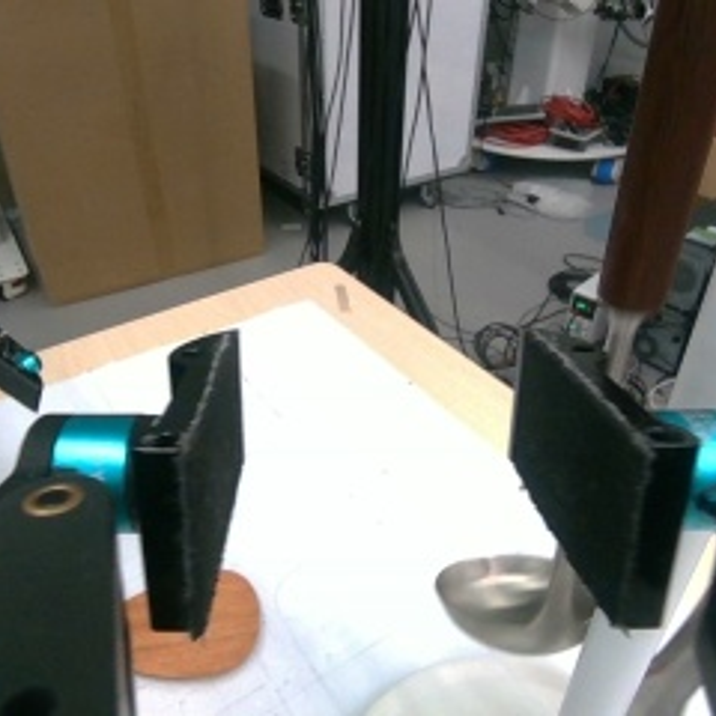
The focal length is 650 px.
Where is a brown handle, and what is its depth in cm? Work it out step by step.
Position in the image: (696, 31)
Opposite edges: (631, 141), (706, 161)
Span in pixels = sqrt((706 - 631)**2 + (161 - 141)**2) = 78 px
Physical span ~ 1.6 cm
Distance from the camera = focal length * physical span / span in pixels = 650 * 1.6 / 78 = 13.3 cm
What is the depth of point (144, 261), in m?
2.125
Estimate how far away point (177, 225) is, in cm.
212.7
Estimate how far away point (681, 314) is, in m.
1.596
